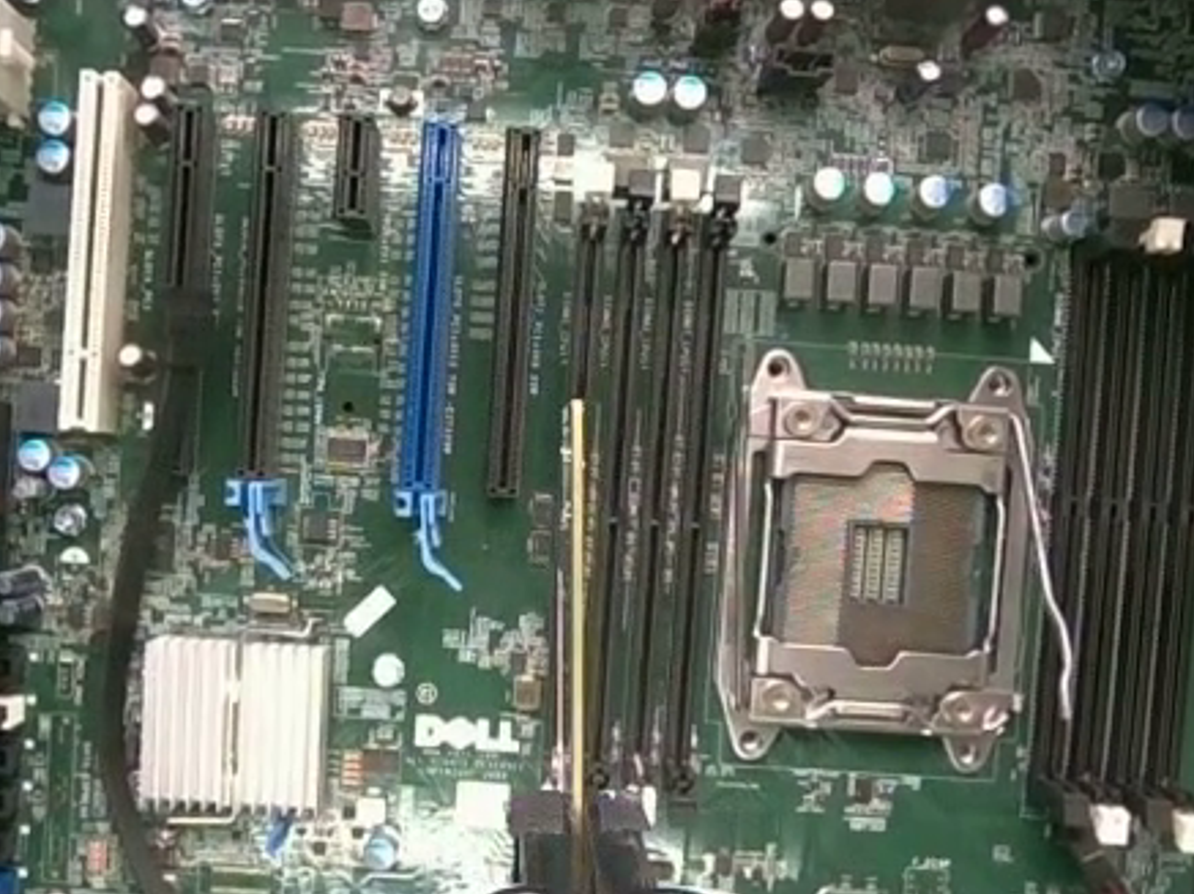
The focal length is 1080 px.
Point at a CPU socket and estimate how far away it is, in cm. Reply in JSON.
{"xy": [875, 556], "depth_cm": 27.3}
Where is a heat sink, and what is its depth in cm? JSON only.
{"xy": [230, 725], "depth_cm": 26.8}
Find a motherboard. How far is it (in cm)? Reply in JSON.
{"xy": [337, 127], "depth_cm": 27.0}
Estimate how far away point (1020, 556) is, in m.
0.273
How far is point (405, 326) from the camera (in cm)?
27.2
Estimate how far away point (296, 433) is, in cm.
27.3
